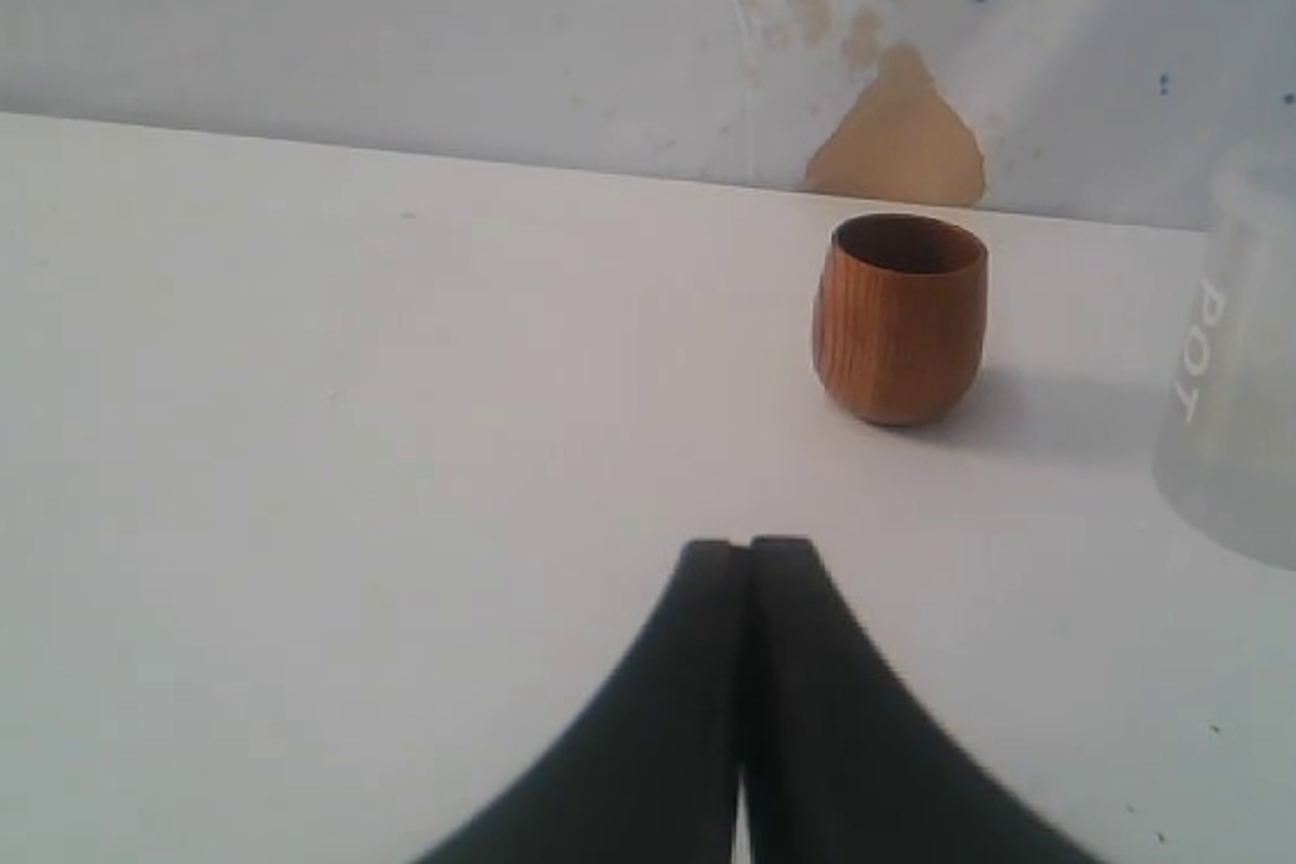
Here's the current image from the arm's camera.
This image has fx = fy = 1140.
Q: Move the brown wooden cup, not the camera: which way, horizontally, gets it centred in the image?
A: Left.
Q: Is the brown wooden cup narrow enough for the jaws at an opening of 100 mm? Answer yes or no.
A: Yes.
